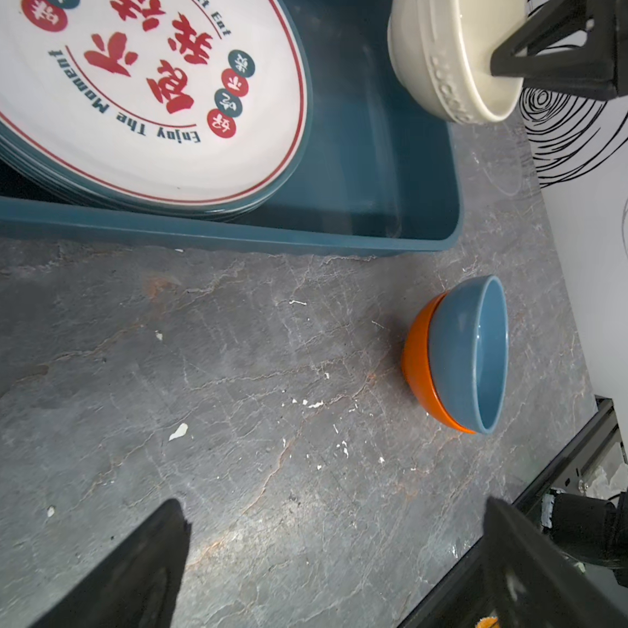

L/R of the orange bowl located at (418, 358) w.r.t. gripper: Right.
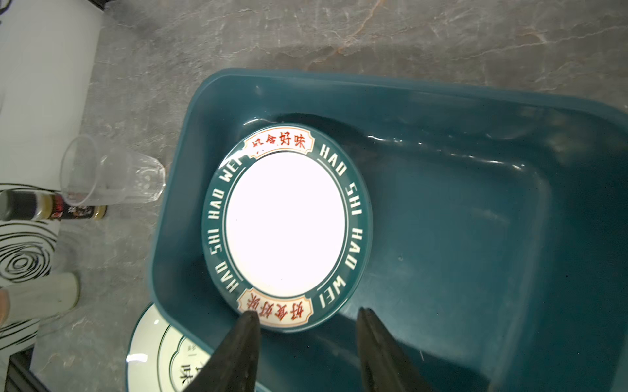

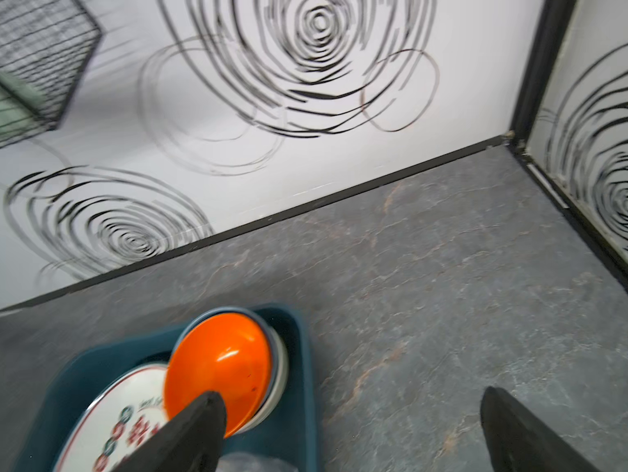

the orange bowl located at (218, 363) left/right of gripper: Left.
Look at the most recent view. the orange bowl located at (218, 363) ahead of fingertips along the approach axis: 158 mm.
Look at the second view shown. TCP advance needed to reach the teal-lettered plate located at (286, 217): 135 mm.
